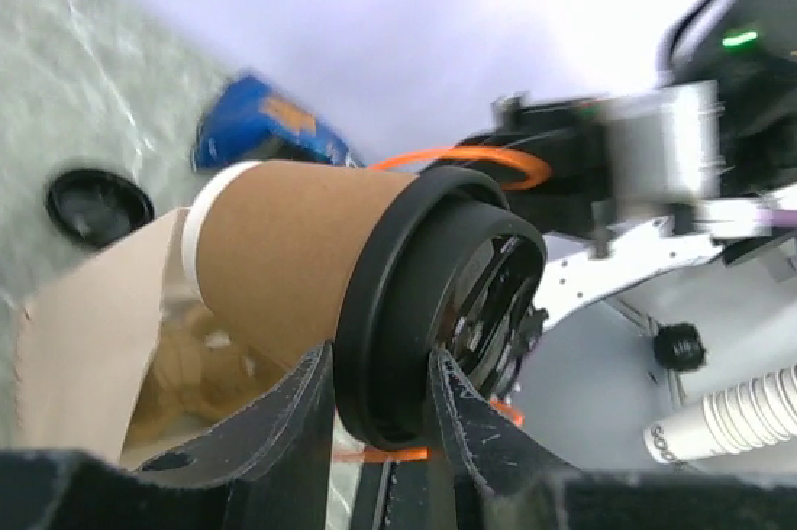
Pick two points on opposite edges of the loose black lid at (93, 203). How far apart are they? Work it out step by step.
Physical size ≈ 8.3 cm
Opposite edges: (55, 225), (133, 182)
Size in the image = √((133 - 55)² + (225 - 182)²) = 89 px
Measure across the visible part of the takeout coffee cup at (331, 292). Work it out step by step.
Physical size ≈ 7.4 cm
Opposite edges: (274, 361), (435, 168)
Size in the image = √((435 - 274)² + (361 - 168)²) = 251 px
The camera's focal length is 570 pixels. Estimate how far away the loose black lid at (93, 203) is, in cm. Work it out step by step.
Distance from the camera = focal length · physical size / size in the image = 570 · 8.3 / 89 = 53.2 cm
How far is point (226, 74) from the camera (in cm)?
71.7
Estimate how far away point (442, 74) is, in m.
0.736
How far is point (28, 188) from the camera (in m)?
0.493
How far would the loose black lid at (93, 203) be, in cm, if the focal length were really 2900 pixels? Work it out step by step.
Distance from the camera = focal length · physical size / size in the image = 2900 · 8.3 / 89 = 270.4 cm
